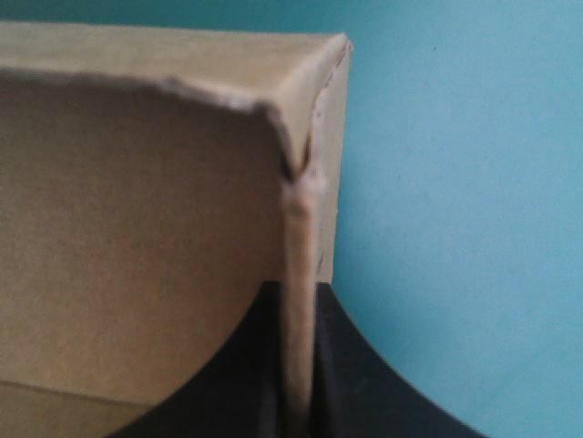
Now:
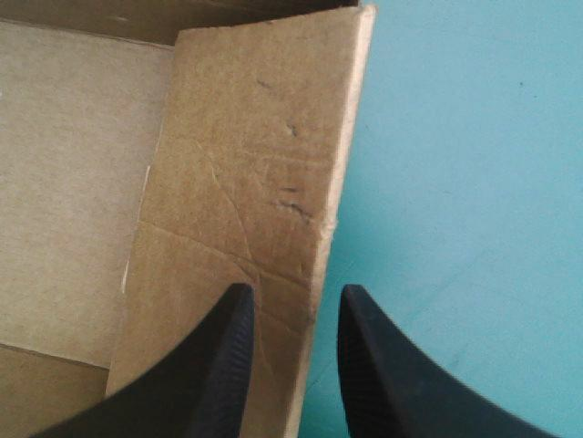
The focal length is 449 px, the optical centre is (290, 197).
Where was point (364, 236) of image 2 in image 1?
[425, 286]
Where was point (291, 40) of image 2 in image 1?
moved
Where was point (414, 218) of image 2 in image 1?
[480, 269]
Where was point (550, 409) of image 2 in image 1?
out of view
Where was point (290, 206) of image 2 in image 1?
moved
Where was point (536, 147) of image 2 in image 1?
out of view
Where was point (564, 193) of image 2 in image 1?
out of view
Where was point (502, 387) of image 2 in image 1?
out of view
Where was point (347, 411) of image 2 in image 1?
on the gripper
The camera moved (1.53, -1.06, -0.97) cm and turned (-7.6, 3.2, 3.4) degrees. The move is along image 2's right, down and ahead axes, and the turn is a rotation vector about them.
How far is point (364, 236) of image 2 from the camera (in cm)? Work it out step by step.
In image 1: (425, 286)
Lens distortion: small
Without the rotation = (425, 286) rotated by (7.6, -3.2, -3.4) degrees = (399, 217)
Shift in x = 399 - 364 = 35 px
Pixels from centre = 399 - 290 = 109 px
Depth = (focal length * move right - pixels from centre * move ahead) / shift = (449 * 1.53 - 109 * (-0.97)) / 35 = (686.97 - (-105.73)) / 35 = 792.7 / 35 = 22.6 cm
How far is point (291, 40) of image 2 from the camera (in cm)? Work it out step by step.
In image 1: it moved, so can't triangulate
Depth by eye ~ 14.1 cm
